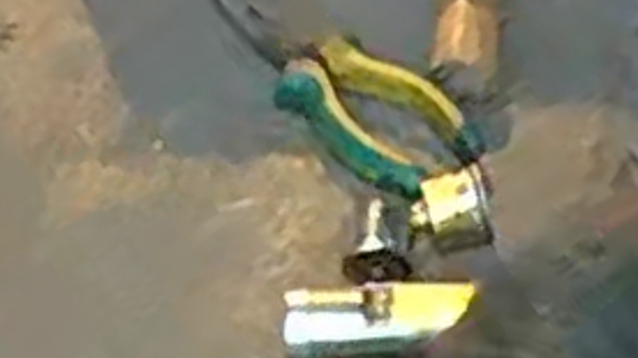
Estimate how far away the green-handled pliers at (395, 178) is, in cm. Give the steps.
Opposite edges: (334, 38), (444, 254)
Actual size across the view ≈ 10.1 cm
Apparent size = √((444 − 334)² + (254 − 38)²) = 242 px
Focal length ≈ 1480 px
Depth = focal length × actual size ÷ apparent size = 1480 × 10.1 ÷ 242 = 61.8 cm
